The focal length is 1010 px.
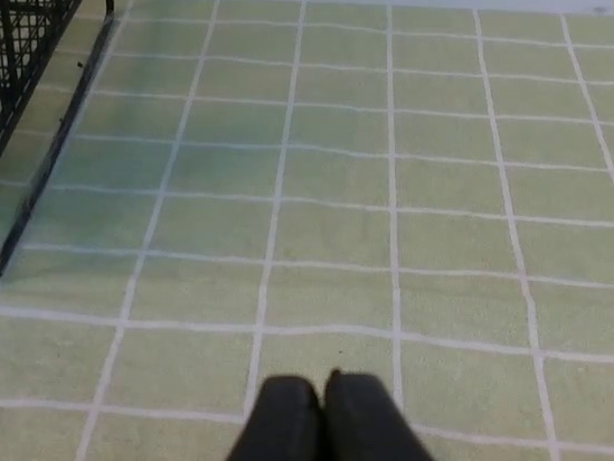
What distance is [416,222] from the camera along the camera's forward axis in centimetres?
42.5

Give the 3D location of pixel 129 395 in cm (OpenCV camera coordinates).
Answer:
(-5.9, 5.5, 33.9)

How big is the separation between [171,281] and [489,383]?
0.407ft

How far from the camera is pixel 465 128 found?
488mm

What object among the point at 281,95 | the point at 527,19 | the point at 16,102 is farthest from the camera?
the point at 527,19

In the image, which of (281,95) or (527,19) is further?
(527,19)

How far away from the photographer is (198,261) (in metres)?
0.40

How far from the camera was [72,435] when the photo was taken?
32.5 cm

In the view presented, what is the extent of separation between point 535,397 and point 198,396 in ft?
0.37

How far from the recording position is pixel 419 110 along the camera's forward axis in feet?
1.64

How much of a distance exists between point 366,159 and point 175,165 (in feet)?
0.28

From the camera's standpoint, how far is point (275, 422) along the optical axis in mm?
102

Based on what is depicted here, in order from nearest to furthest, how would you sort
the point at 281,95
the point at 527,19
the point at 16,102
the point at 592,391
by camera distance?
1. the point at 592,391
2. the point at 16,102
3. the point at 281,95
4. the point at 527,19

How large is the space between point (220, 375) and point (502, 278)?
0.396 ft

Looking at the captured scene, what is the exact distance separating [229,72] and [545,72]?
0.17 metres

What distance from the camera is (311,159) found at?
459 mm

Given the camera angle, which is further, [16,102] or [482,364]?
[16,102]

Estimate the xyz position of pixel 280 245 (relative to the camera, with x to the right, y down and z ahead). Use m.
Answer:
(-0.011, 0.006, 0.407)

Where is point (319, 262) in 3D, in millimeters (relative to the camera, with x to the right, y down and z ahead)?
(5, 13, 400)

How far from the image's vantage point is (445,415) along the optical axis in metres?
0.34

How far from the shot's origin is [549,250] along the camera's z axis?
0.41 metres

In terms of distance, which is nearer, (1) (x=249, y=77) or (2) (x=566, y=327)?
(2) (x=566, y=327)

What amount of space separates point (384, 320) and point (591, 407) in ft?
0.26
